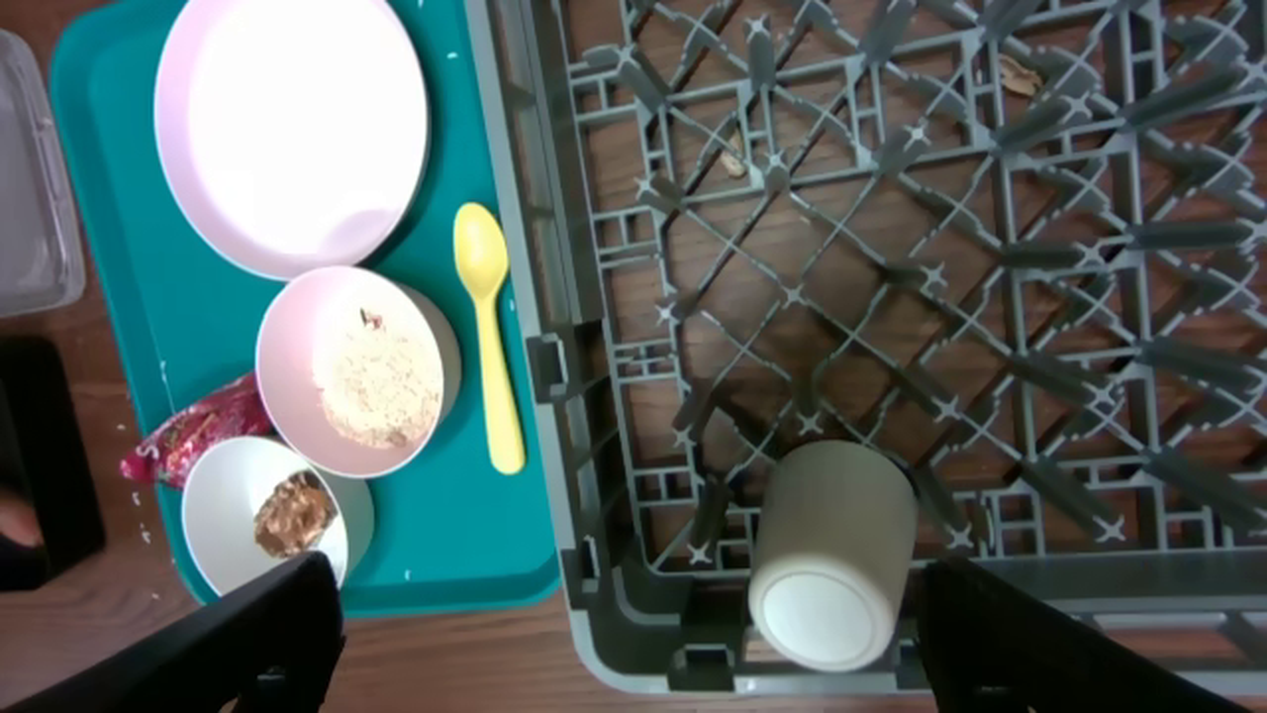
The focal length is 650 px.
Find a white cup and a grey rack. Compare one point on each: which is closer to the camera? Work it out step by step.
White cup: at (838, 511), depth ≈ 26.9 cm
Grey rack: at (755, 317), depth ≈ 34.2 cm
Compare the depths: 26.9 < 34.2
Closer: white cup
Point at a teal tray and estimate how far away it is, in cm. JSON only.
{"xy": [460, 557], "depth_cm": 41.3}
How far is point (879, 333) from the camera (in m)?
0.329
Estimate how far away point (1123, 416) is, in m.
0.304
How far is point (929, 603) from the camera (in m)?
0.093
